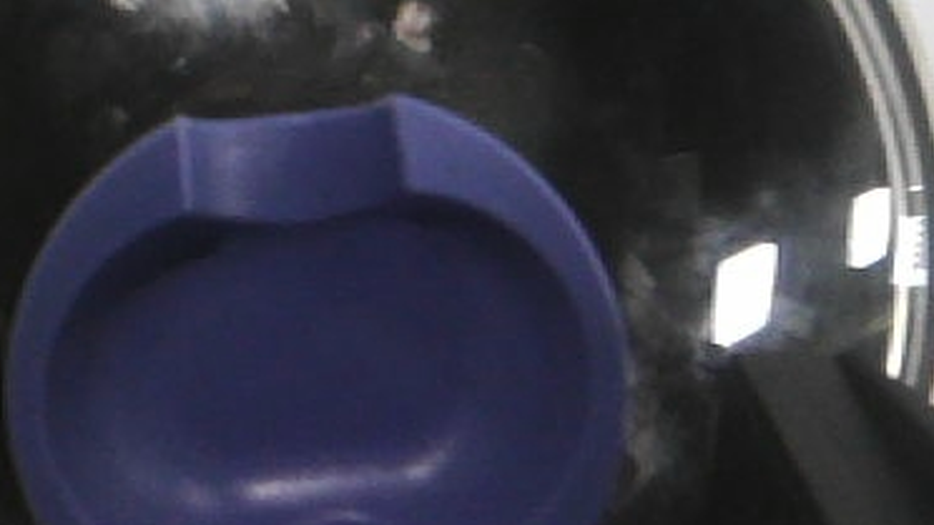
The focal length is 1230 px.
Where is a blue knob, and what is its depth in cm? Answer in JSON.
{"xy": [320, 342], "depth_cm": 12.2}
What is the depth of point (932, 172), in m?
0.162
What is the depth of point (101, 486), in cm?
12.0
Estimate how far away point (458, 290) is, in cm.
12.1
